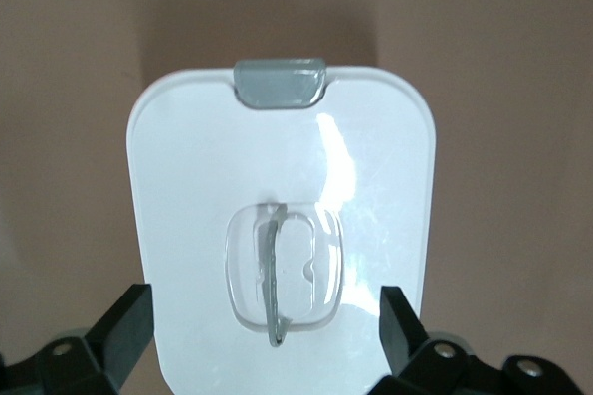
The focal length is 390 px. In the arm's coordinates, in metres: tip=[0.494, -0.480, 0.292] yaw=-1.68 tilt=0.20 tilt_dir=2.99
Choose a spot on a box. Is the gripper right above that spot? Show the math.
Box: at (284, 217)
Going straight down, the gripper lands at: (278, 189)
Gap right in the picture ≈ 0.004 m
Gap up in the picture ≈ -0.024 m
Picture right, in the arm's axes = (cos(yaw), sin(yaw)) = (cos(-1.68), sin(-1.68)) = (-0.109, -0.994)
Picture up, in the arm's axes = (-sin(yaw), cos(yaw)) = (0.994, -0.109)
Move = gap right × picture right + gap up × picture up = 0.004 × (-0.109, -0.994) + (-0.024) × (0.994, -0.109) = (-0.024, -0.001) m
New position = tip + move = (0.494, -0.480) + (-0.024, -0.001) = (0.470, -0.481) m
Length of the move = √((-0.024)² + (-0.001)²) = 0.024 m
Lined up (within 0.02 m)? 0.024 ≥ 0.02, so no
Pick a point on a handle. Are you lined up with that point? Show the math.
Handle: at (271, 271)
Going straight down, the gripper lands at: (278, 189)
Gap right in the picture ≈ -0.008 m
Gap up in the picture ≈ -0.066 m
Picture right, in the arm's axes = (cos(yaw), sin(yaw)) = (cos(-1.68), sin(-1.68)) = (-0.109, -0.994)
Picture up, in the arm's axes = (-sin(yaw), cos(yaw)) = (0.994, -0.109)
Move = gap right × picture right + gap up × picture up = -0.008 × (-0.109, -0.994) + (-0.066) × (0.994, -0.109) = (-0.065, 0.015) m
New position = tip + move = (0.494, -0.480) + (-0.065, 0.015) = (0.429, -0.465) m
Length of the move = √((-0.065)² + 0.015²) = 0.067 m
Lined up (within 0.02 m)? 0.067 ≥ 0.02, so no
